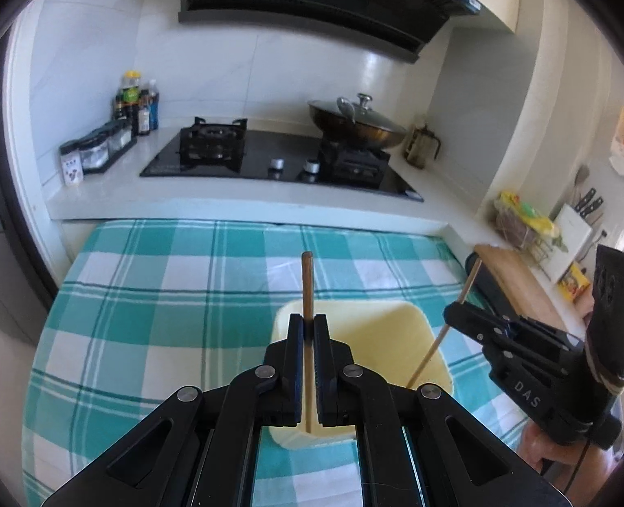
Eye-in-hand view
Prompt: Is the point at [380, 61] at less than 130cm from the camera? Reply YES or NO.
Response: YES

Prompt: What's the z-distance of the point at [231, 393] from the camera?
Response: around 6.2cm

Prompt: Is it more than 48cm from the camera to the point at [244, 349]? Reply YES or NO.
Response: NO

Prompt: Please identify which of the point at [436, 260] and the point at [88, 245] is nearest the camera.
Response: the point at [88, 245]

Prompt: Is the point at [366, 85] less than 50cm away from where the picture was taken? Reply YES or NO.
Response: NO

